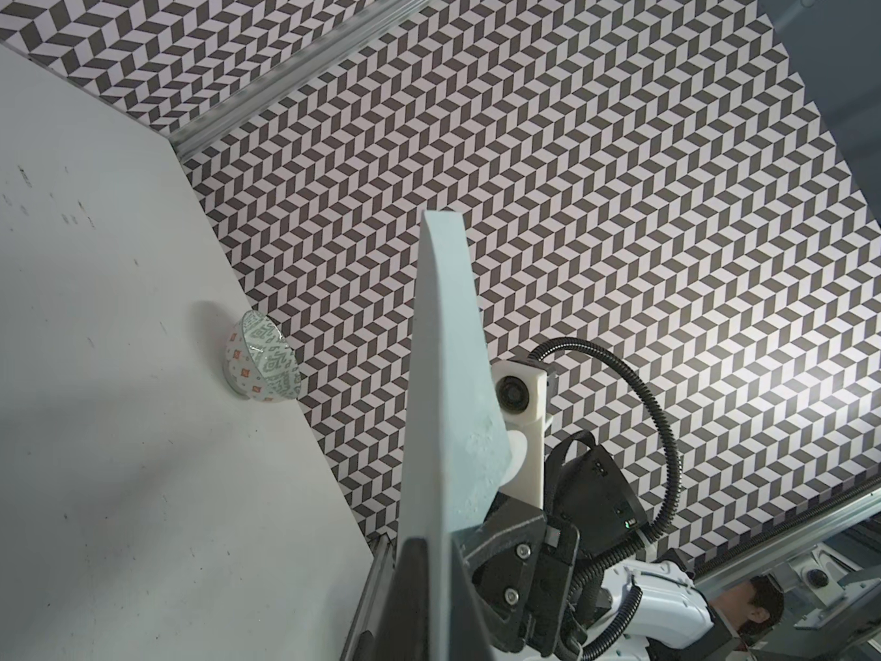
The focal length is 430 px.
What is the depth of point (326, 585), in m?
0.531
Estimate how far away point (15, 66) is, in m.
0.470
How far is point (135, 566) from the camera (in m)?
0.319
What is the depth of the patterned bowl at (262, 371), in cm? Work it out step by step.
Actual size ~ 10.7 cm
Opposite edges: (259, 400), (272, 320)
Apparent size = sqrt((272 - 259)**2 + (400 - 320)**2) = 81 px
Distance from the camera = focal length * actual size / apparent size = 430 * 10.7 / 81 = 56.8 cm
